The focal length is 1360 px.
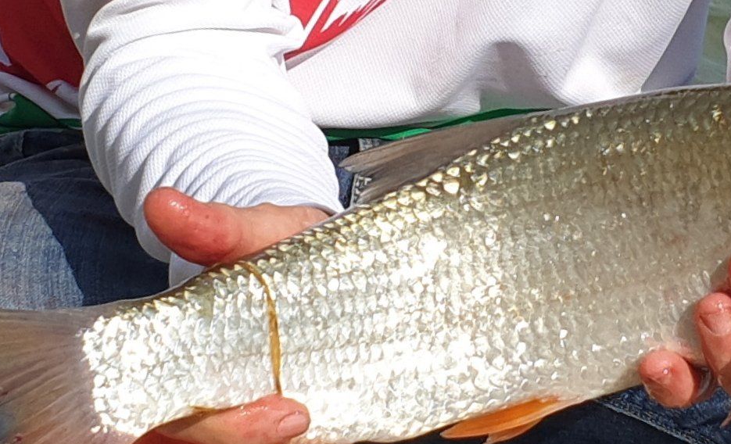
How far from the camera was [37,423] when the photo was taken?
1.68 metres

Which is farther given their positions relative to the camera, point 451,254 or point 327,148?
point 327,148

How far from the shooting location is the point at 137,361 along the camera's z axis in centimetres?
174

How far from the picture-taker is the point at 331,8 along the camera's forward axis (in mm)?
2520

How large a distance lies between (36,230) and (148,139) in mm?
369

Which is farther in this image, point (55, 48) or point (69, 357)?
point (55, 48)

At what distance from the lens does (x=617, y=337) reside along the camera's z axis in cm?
193

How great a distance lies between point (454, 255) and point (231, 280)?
32cm

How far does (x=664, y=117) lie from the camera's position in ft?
6.34

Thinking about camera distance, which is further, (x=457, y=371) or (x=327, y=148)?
(x=327, y=148)

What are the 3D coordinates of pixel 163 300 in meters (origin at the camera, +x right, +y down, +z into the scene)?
(-0.26, 0.10, 1.77)

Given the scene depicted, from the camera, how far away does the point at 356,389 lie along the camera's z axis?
184 cm

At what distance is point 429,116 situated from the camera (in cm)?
256

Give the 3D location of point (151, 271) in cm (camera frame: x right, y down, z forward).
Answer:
(-37, 9, 239)

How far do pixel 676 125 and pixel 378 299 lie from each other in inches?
19.7

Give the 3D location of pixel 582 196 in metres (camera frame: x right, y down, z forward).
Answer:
(0.31, -0.04, 1.94)

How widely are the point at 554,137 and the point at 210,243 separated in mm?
522

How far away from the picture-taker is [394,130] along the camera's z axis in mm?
2558

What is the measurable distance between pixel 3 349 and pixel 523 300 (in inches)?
27.6

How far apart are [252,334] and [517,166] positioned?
0.46 meters

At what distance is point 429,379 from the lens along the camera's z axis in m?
1.86
